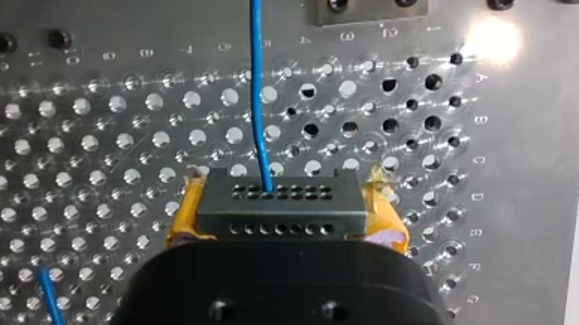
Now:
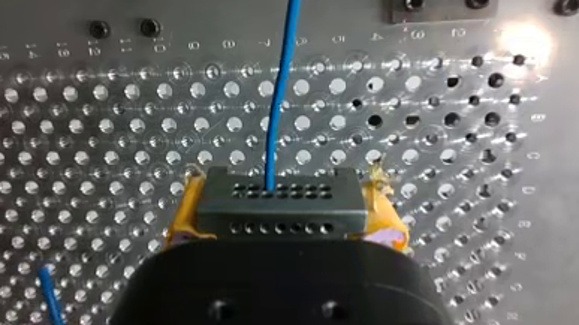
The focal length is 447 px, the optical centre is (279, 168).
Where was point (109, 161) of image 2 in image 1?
[28, 185]
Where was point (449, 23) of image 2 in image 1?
[379, 22]
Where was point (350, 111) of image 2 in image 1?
[284, 120]
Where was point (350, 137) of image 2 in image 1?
[287, 148]
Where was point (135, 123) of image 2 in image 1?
[53, 143]
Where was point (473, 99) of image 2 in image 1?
[411, 103]
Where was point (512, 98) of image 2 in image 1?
[452, 100]
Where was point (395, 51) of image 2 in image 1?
[326, 55]
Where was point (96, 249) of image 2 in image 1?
[22, 282]
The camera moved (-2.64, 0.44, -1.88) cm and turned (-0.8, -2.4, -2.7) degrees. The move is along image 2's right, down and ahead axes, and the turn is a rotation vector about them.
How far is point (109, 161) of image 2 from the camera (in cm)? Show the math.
Match in image 1: (28, 185)
Lens distortion: small
With the camera's turn undone = (28, 185) rotated by (0.8, 2.4, 2.7) degrees = (52, 167)
Shift in x = 52 - 109 = -57 px
Pixels from centre = 52 - 279 = -227 px
Depth = (focal length * move right - pixels from centre * move ahead) / shift = (447 * (-2.64) - (-227) * (-1.88)) / (-57) = (-1180.08 - 426.76) / (-57) = -1606.84 / (-57) = 28.2 cm
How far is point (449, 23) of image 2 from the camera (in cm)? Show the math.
Match in image 1: (379, 22)
Lens distortion: small
With the camera's turn undone = (379, 22) rotated by (0.8, 2.4, 2.7) degrees = (406, 19)
Shift in x = 406 - 449 = -43 px
Pixels from centre = 406 - 279 = 127 px
Depth = (focal length * move right - pixels from centre * move ahead) / shift = (447 * (-2.64) - 127 * (-1.88)) / (-43) = (-1180.08 - (-238.76)) / (-43) = -941.32 / (-43) = 21.9 cm
